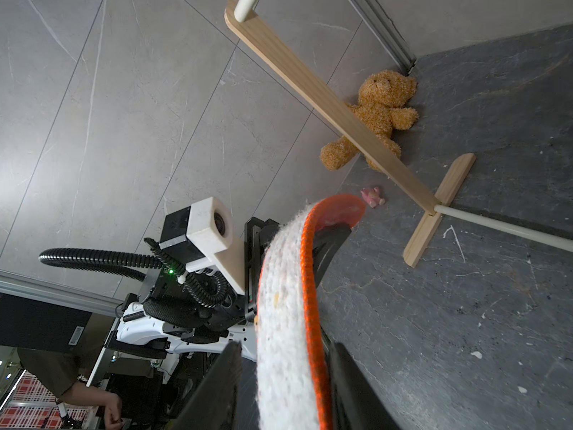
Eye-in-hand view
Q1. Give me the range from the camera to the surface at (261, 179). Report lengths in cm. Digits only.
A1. 72.2

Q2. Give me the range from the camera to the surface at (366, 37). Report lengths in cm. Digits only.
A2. 68.8

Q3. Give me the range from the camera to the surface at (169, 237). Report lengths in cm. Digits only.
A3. 18.0

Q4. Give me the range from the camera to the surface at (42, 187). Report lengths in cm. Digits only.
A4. 56.5

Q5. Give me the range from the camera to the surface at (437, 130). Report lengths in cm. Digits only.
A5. 54.0

